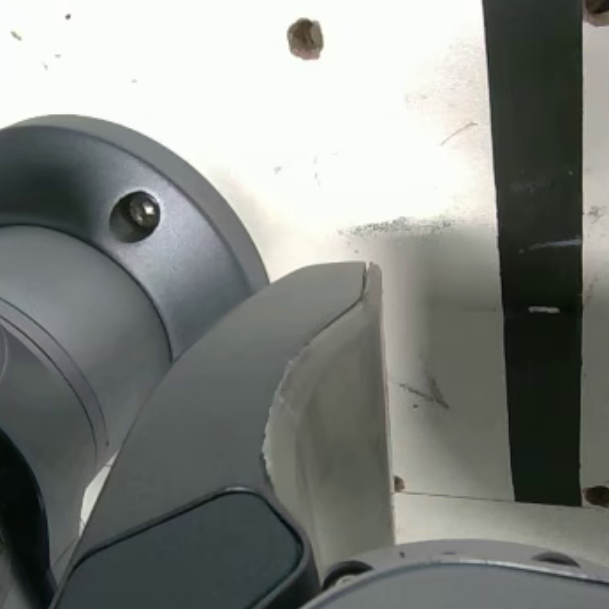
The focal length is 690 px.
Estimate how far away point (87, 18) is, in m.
0.17
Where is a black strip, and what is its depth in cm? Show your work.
Position in the image: (539, 227)
Opposite edges: (497, 228), (581, 228)
Apparent size = 581 - 497 = 84 px
Physical size ≈ 2.0 cm
Depth = focal length · physical size / apparent size = 690 · 2.0 / 84 = 16.4 cm
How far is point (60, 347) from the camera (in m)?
0.15
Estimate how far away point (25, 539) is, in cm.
14.3
